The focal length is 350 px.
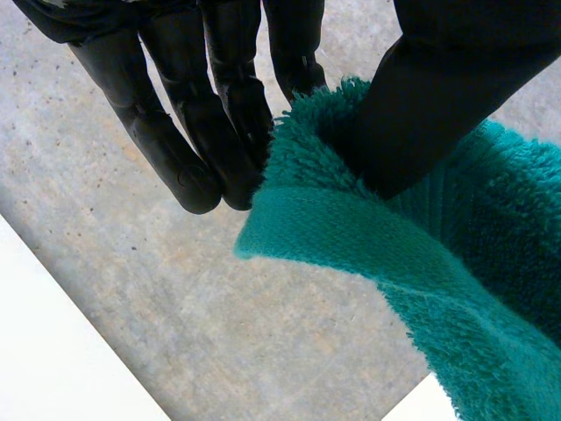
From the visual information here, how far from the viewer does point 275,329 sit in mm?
556

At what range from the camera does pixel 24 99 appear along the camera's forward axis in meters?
0.542

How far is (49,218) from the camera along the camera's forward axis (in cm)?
53.9

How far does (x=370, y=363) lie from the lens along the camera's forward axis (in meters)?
0.561

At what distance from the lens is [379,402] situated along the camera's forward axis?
0.558 meters

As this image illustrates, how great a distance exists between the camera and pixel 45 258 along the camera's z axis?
53.5 centimetres

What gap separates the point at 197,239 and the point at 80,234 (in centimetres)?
18.5

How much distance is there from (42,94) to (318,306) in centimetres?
56.0

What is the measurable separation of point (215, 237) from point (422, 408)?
0.412 m

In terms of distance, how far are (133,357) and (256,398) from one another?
0.676ft

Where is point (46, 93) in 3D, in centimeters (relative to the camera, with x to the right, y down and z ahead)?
(-37.6, -19.2, 54.5)

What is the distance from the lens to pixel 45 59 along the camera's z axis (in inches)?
21.55

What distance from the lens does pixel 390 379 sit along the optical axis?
22.11 inches

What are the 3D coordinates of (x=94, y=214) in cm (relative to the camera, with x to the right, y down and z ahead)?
(-29.7, 0.2, 54.4)
